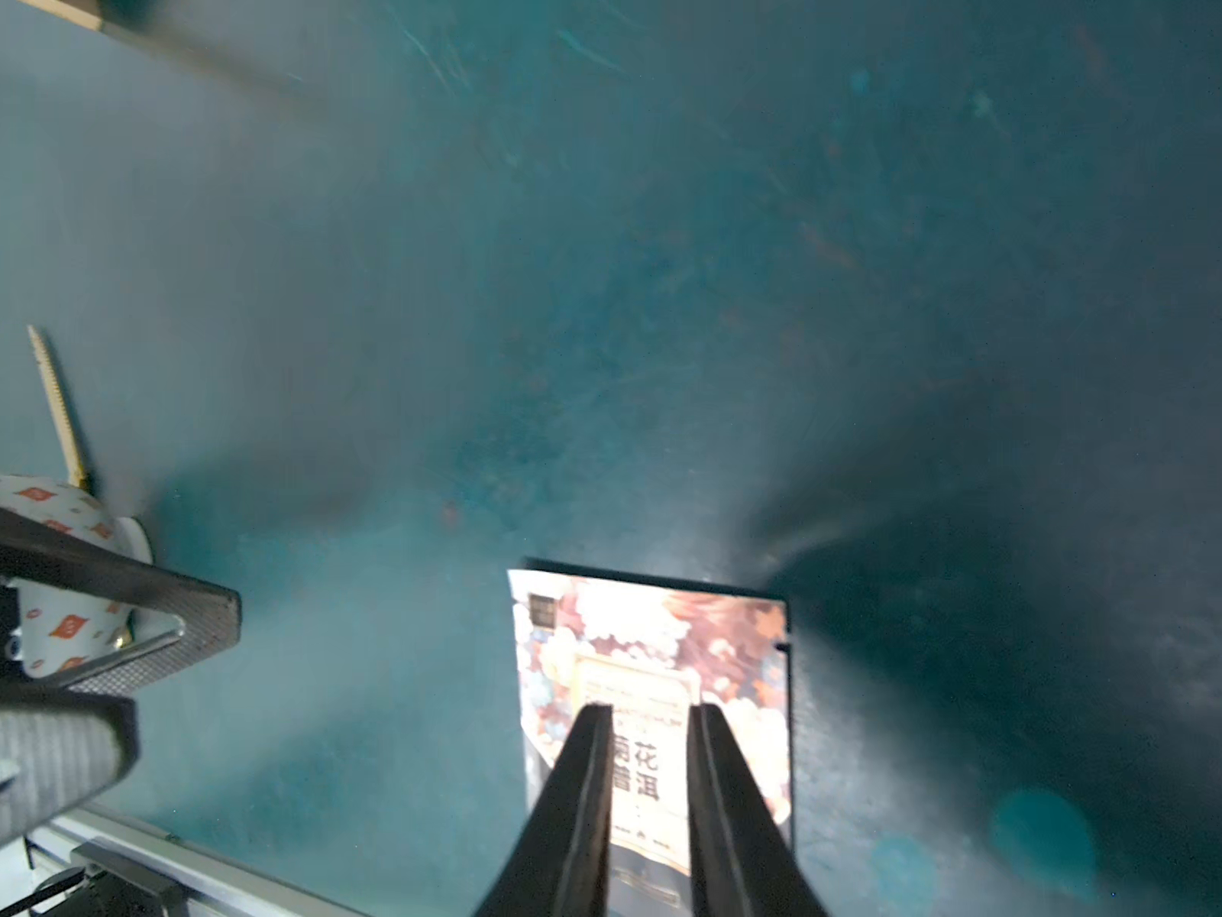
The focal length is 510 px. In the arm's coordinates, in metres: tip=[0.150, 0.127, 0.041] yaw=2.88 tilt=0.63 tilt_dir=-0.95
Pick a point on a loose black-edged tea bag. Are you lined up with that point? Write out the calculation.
Loose black-edged tea bag: pixel (649, 634)
Spot straight below the gripper: (704, 665)
Gap right in the picture: about -0.015 m
Gap up in the picture: about 0.004 m
Picture right, in the arm's axes = (cos(yaw), sin(yaw)) = (cos(2.88), sin(2.88)) = (-0.966, 0.259)
Picture up, in the arm's axes = (-sin(yaw), cos(yaw)) = (-0.259, -0.966)
Move = gap right * picture right + gap up * picture up = -0.015 * (-0.966, 0.259) + 0.004 * (-0.259, -0.966) = (0.013, -0.008) m
Goal = tip + move = (0.150, 0.127) + (0.013, -0.008) = (0.163, 0.119) m
Distance to move = sqrt(0.013^2 + (-0.008)^2) = 0.015 m
Lined up (within 0.02 m)? 0.015 < 0.02, so yes
